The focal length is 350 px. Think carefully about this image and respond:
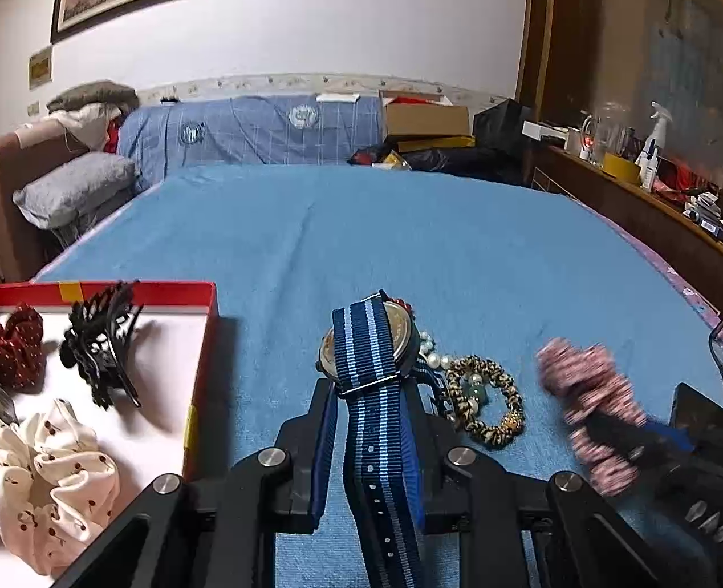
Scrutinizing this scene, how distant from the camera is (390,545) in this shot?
82 millimetres

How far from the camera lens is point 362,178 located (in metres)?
0.586

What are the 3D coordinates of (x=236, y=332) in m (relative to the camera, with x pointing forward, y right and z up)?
(0.242, -0.090, -0.028)

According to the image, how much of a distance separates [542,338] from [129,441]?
12.02 inches

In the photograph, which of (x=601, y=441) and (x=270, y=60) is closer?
(x=601, y=441)

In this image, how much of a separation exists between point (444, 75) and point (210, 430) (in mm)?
1891

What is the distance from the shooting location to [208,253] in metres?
0.334

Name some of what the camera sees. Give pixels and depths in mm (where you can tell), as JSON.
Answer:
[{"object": "leopard-print bracelet", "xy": [487, 399]}, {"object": "cluttered wooden shelf", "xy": [656, 202], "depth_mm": 540}, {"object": "pillow", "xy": [74, 188], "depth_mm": 1057}, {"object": "red-rimmed tray", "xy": [199, 362], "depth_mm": 183}, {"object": "blue striped strap", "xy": [373, 368], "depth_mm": 116}]

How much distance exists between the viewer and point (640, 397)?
208mm

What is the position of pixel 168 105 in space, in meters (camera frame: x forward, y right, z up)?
(1.469, -1.030, 1.005)

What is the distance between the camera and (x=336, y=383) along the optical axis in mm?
118

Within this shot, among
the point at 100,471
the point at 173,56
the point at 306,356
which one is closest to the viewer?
the point at 100,471

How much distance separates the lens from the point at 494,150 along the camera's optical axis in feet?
4.195

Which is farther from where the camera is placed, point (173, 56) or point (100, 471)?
point (173, 56)

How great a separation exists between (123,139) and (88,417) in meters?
1.915

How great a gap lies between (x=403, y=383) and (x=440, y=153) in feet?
4.147

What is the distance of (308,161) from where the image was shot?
4.849 feet

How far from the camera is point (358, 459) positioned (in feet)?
0.317
